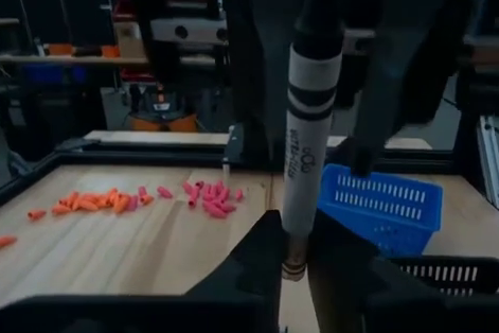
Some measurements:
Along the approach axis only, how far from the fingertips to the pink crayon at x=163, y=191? Roughly 0.385 m ahead of the tips.
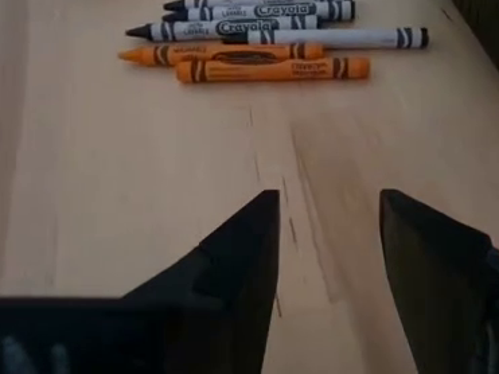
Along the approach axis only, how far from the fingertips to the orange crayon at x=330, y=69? Roughly 0.085 m ahead of the tips.
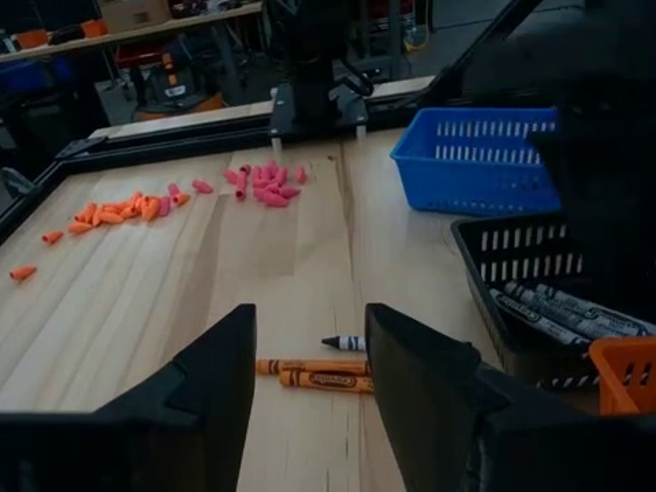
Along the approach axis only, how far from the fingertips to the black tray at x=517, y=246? Roughly 0.177 m ahead of the tips.
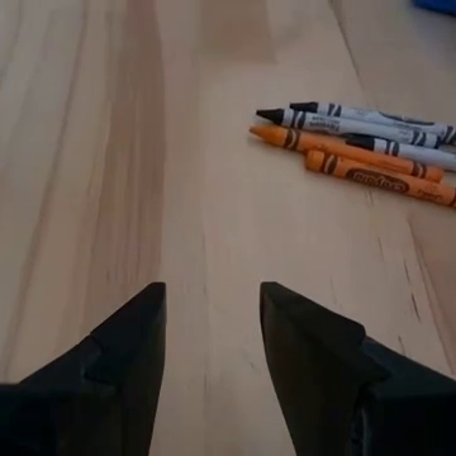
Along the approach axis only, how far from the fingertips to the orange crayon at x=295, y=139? Roughly 0.105 m ahead of the tips.
